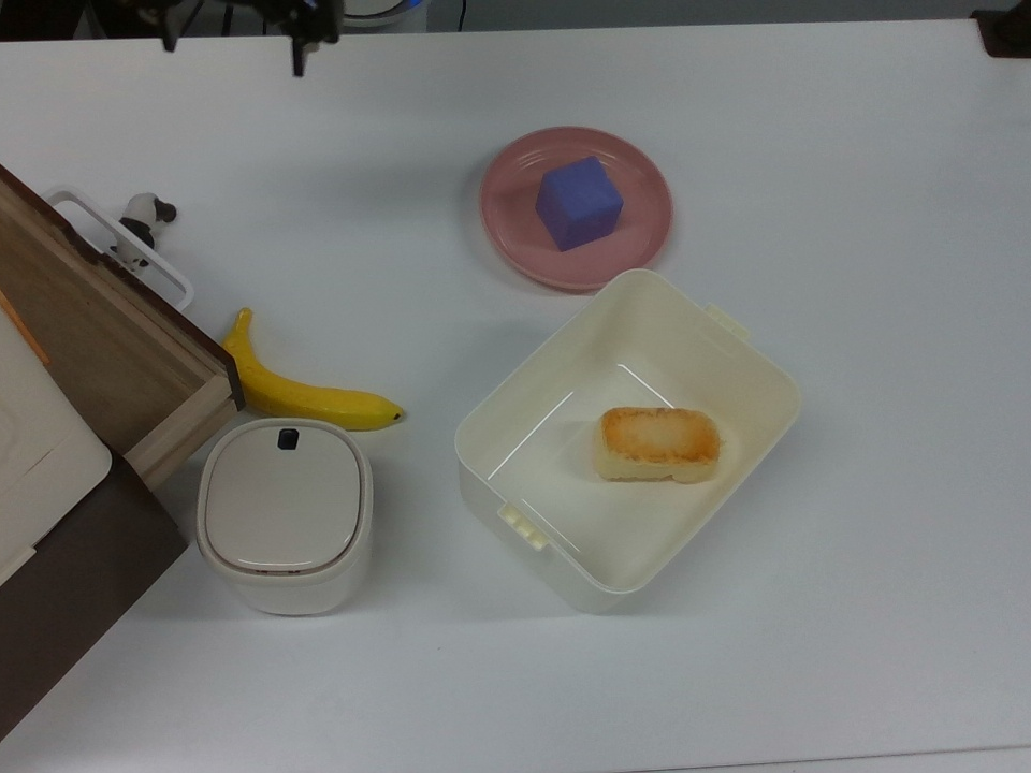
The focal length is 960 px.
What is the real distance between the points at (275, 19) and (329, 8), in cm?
3.8
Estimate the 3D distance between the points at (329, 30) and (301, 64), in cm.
4.8
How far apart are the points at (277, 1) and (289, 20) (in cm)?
1.5
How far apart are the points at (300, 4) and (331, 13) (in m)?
0.038
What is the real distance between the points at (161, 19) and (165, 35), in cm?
1.6
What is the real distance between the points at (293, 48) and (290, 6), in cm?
3.2
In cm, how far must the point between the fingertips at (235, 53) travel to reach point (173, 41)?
4.4
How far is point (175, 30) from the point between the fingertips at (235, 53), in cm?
4.4
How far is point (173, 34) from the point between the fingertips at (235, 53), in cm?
4.4
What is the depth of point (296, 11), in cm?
64.8
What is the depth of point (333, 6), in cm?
61.8
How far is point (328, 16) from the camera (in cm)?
61.9
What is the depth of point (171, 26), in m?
0.669
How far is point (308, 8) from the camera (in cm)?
64.4
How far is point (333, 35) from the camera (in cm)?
63.6
